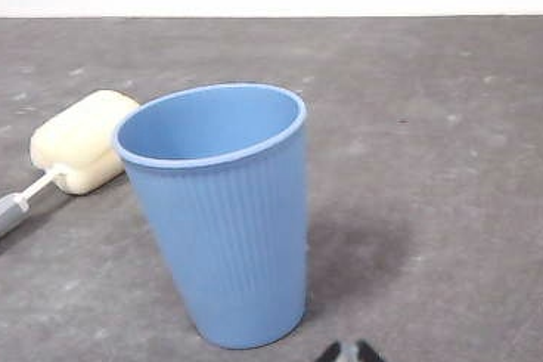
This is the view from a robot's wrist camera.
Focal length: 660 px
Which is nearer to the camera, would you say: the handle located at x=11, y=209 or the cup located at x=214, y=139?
the cup
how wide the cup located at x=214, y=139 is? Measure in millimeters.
68 mm
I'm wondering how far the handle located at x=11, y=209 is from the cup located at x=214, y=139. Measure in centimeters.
17.1 cm
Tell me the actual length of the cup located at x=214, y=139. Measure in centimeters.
12.0 cm
